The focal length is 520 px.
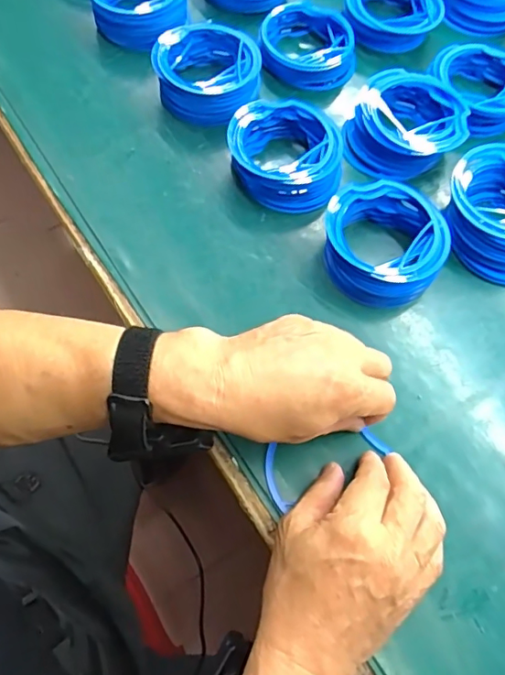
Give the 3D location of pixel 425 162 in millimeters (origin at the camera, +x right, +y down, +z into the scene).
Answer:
(165, -166, 496)

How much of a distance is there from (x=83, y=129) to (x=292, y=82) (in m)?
0.216

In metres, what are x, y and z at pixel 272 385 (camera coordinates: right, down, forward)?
(0.012, 0.029, 0.313)

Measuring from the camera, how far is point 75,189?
0.468 m

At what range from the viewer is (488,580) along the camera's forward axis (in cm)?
35.3

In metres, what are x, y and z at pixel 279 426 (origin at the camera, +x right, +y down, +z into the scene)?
(0.017, 0.054, 0.319)

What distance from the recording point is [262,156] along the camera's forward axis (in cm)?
50.2

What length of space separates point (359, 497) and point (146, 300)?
22.6cm

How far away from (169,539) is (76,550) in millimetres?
590

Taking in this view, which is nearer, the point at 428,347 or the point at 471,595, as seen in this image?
the point at 471,595

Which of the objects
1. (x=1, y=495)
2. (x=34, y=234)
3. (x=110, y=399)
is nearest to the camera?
(x=110, y=399)

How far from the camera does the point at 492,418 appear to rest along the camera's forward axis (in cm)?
40.2

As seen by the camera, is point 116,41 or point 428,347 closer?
point 428,347

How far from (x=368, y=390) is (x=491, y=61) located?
0.431 meters

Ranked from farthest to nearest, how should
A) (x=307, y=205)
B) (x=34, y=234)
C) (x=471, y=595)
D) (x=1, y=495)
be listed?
(x=34, y=234), (x=1, y=495), (x=307, y=205), (x=471, y=595)

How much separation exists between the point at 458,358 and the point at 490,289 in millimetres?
76

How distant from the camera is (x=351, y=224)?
472 millimetres

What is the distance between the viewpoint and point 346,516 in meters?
0.307

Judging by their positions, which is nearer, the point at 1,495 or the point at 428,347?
the point at 428,347

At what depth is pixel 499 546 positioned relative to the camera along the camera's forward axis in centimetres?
36.3

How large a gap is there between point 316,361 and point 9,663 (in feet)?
0.816

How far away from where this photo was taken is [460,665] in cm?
33.3

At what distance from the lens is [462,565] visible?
1.169 feet
